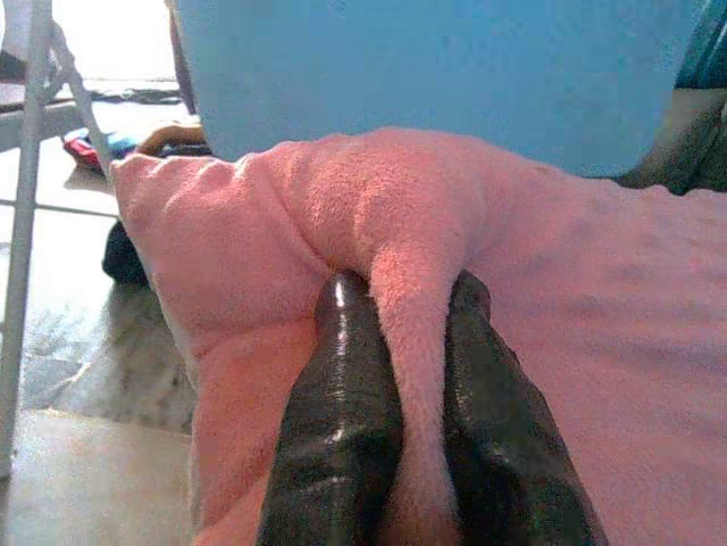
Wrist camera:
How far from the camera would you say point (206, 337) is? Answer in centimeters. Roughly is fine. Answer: approx. 12 centimeters
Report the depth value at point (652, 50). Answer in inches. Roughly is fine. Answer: approx. 13 inches
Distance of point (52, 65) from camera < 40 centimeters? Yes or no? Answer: no
